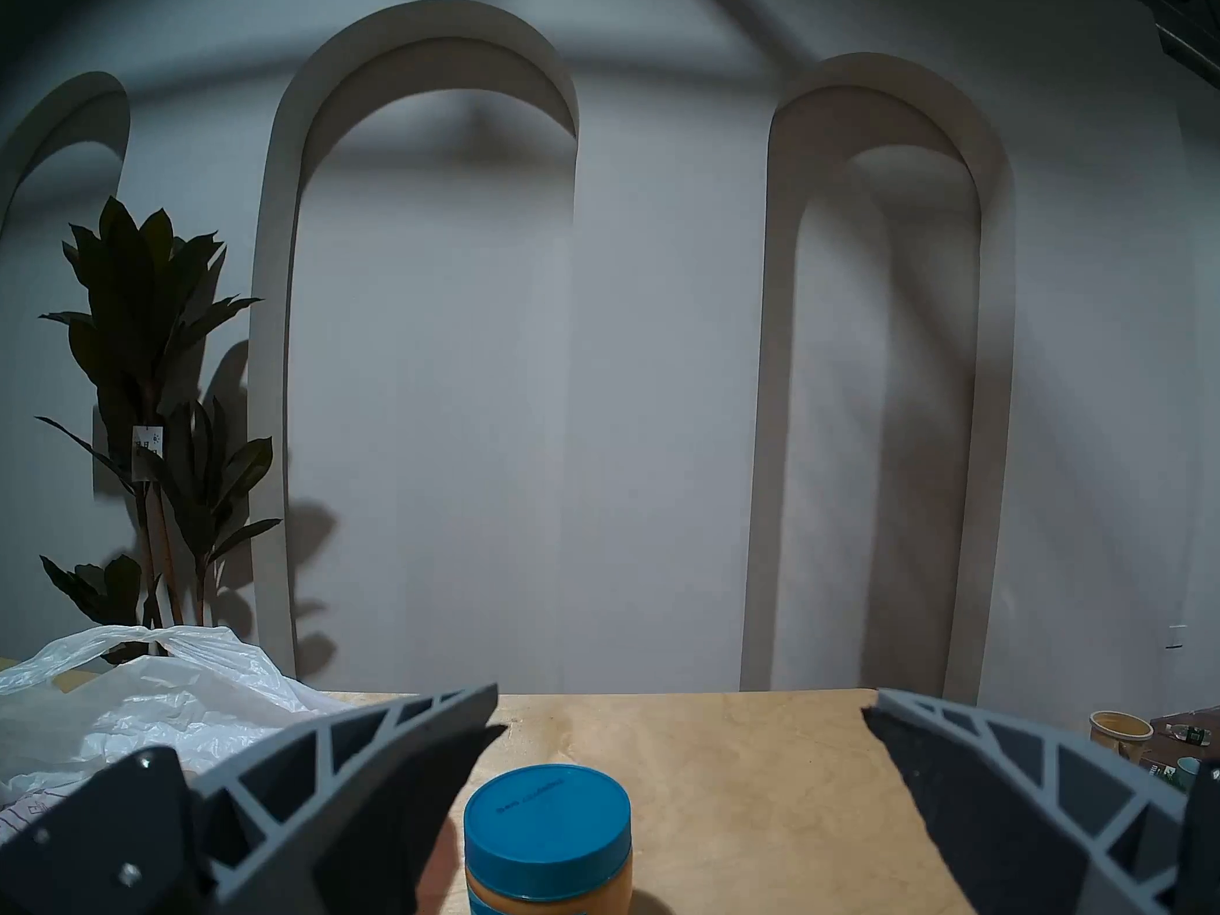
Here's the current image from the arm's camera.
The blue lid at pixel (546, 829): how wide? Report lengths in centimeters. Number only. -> 7.0
